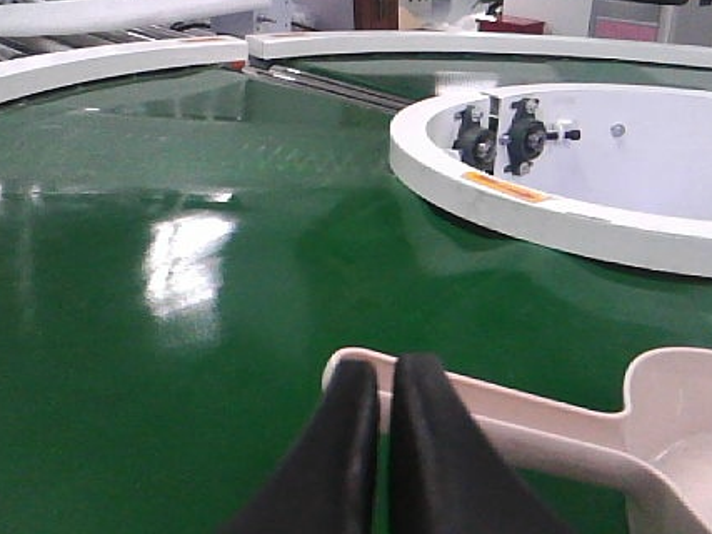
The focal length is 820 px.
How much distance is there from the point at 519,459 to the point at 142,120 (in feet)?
2.627

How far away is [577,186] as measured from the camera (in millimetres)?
1151

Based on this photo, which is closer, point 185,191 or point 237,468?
point 237,468

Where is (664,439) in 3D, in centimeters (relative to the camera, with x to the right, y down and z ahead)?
(15.1, 8.5, 41.0)

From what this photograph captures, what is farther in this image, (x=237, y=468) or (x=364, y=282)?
(x=364, y=282)

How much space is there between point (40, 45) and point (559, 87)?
1.067 metres

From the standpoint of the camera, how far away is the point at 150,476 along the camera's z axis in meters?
0.391

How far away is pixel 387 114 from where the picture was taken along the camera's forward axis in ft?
3.601

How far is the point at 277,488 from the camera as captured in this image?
9.4 cm

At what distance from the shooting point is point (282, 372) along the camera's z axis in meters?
0.476

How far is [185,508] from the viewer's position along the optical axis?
37.3 cm

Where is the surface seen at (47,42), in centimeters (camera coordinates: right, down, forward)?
(-62.2, -45.4, 167.2)

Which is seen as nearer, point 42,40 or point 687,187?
point 687,187

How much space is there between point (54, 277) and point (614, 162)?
0.822 m

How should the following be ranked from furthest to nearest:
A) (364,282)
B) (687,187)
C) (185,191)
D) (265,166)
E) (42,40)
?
(42,40) → (687,187) → (265,166) → (185,191) → (364,282)

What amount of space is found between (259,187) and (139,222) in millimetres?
134

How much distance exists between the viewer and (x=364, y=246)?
25.75 inches

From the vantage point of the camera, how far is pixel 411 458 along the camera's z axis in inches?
4.00

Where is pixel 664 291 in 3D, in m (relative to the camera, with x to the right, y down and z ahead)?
(0.223, 0.017, 0.597)

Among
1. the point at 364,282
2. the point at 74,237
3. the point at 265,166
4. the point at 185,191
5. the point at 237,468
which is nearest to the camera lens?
the point at 237,468

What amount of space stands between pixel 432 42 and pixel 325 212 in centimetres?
104.1

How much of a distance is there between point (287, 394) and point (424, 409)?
14.00 inches

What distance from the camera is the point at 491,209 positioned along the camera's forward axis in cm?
67.9
